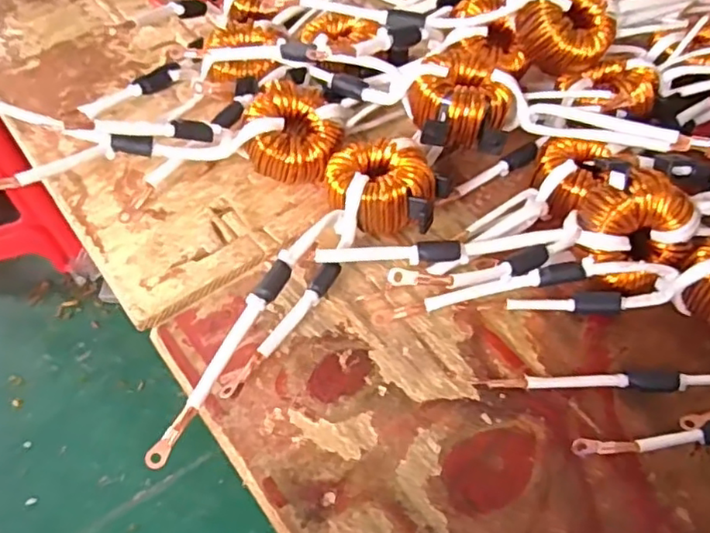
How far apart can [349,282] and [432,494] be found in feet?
0.541

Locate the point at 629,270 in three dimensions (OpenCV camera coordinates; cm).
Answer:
(18.5, 0.4, 40.5)

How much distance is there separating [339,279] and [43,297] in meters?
1.033

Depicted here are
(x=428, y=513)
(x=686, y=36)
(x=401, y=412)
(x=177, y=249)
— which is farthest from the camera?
(x=686, y=36)

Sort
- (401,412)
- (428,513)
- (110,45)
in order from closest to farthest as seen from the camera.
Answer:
1. (428,513)
2. (401,412)
3. (110,45)

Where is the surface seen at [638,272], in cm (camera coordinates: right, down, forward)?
(19.7, 0.6, 41.9)

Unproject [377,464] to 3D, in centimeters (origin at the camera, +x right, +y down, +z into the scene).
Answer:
(1.4, 12.4, 37.1)

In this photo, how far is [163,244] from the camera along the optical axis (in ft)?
1.552

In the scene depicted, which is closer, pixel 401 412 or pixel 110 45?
pixel 401 412

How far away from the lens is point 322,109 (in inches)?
19.20

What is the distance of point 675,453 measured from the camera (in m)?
0.373

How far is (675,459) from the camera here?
37.2 cm

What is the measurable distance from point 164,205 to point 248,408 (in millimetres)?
194

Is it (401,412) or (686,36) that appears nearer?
(401,412)

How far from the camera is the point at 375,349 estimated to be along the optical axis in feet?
1.377

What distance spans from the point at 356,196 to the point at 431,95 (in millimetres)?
96

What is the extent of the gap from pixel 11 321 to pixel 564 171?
3.806 feet

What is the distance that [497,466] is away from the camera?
1.209 feet

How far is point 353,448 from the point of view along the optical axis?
0.378 m

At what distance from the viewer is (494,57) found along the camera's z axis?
19.92 inches

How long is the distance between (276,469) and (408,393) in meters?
0.099

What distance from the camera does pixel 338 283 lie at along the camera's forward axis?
451 mm

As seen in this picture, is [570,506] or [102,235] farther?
[102,235]
